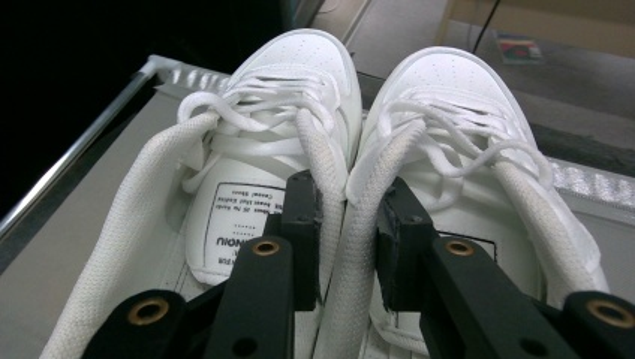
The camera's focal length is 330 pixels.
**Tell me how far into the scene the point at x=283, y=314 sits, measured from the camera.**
Close to 53 mm.

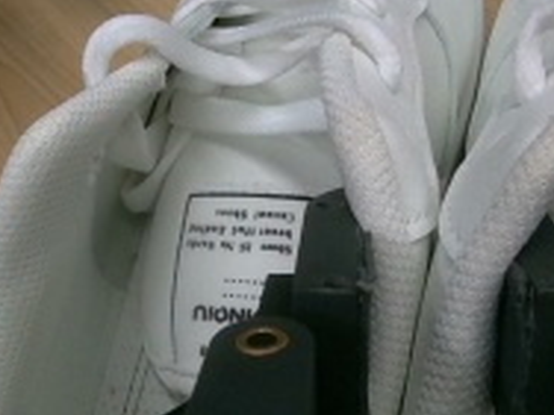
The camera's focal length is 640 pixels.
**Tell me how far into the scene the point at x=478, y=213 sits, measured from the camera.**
Close to 89 mm.

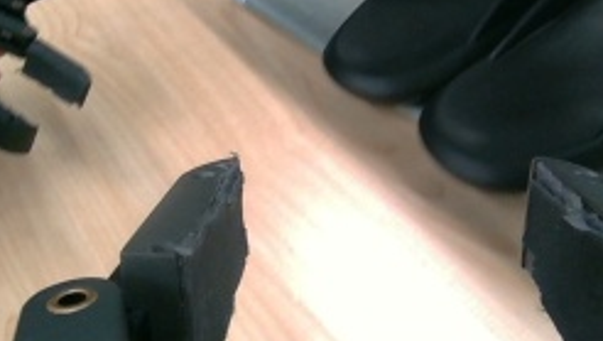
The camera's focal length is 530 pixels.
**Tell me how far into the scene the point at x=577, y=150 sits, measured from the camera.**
Close to 241 mm.

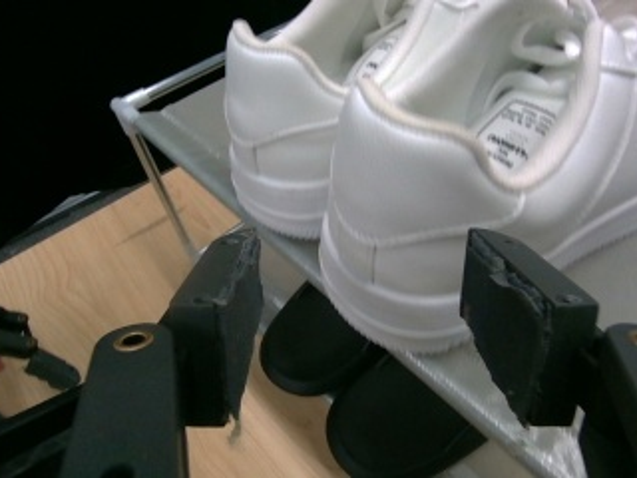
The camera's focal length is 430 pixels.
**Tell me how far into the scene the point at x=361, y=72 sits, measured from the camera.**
Close to 243 mm.

